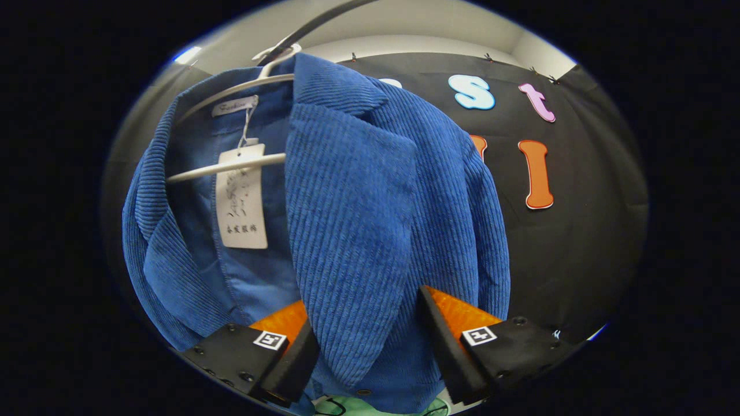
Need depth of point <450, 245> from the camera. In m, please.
~0.126 m.
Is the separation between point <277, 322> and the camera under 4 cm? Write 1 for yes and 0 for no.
0
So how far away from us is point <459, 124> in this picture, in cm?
~60.4 cm.
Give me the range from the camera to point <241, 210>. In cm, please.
~12.1 cm.
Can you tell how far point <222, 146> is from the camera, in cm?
~12.4 cm.
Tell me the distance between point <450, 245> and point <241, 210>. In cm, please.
~16.5 cm.
